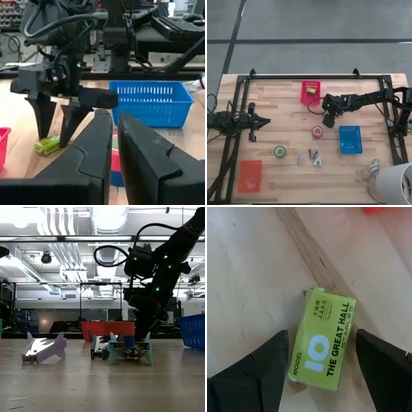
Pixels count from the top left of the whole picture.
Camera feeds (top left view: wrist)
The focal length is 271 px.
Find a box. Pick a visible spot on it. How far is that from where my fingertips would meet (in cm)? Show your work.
Where the fingertips would meet: at (114, 122), depth ≈ 11.0 cm
Box: at (47, 144), depth ≈ 43.9 cm
Forward = object depth − fingertip depth = 43.9 − 11.0 = 32.9 cm
Right of the fingertips ≈ -8.0 cm
Down from the fingertips ≈ 9.3 cm
Distance = √(forward² + right² + down²) = √(32.9² + (-8.0)² + 9.3²) = 35.1 cm
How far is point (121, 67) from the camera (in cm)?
82.1
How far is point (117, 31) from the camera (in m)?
0.72
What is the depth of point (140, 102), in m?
0.50
